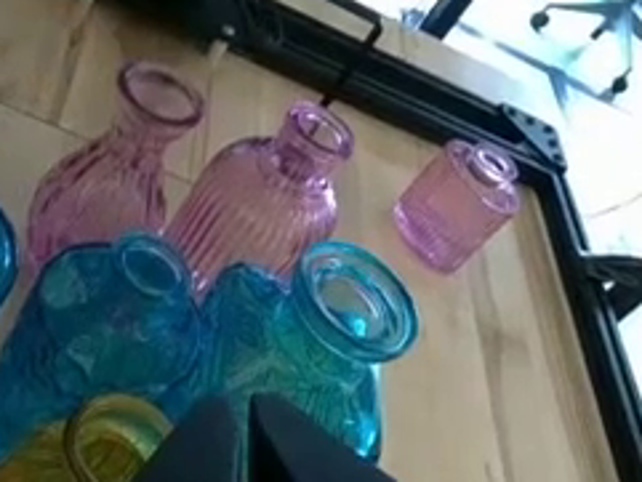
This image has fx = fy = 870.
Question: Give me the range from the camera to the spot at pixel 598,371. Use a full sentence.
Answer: Relative to the camera, the spot at pixel 598,371 sits at a depth of 658 mm.

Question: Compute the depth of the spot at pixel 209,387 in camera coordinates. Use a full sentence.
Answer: The estimated depth of the spot at pixel 209,387 from the camera is 292 mm.

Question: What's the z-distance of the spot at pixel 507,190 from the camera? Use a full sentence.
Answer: The estimated depth of the spot at pixel 507,190 from the camera is 624 mm.

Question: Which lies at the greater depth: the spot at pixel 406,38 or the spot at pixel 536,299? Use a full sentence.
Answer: Depth comparison of the spot at pixel 406,38 and the spot at pixel 536,299: the farther is the spot at pixel 406,38.

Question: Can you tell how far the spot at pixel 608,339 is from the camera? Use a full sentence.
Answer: The distance from the camera to the spot at pixel 608,339 is 678 mm.

